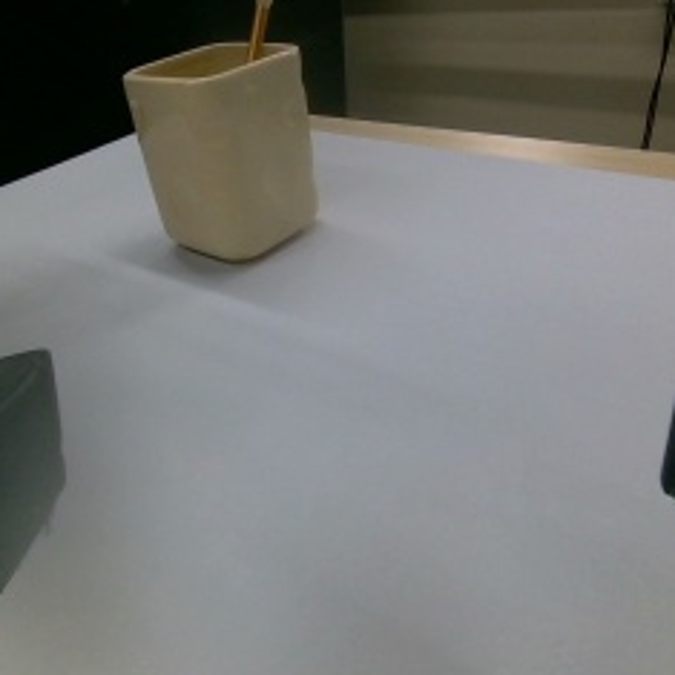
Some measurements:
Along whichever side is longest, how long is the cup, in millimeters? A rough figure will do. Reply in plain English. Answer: Judging from the image, the cup is about 139 mm long.
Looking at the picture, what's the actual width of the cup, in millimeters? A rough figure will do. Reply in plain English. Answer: To grasp the cup, the gripper must open about 99 mm.
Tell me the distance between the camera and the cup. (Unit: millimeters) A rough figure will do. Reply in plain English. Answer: The distance from the camera to the cup is 334 mm.
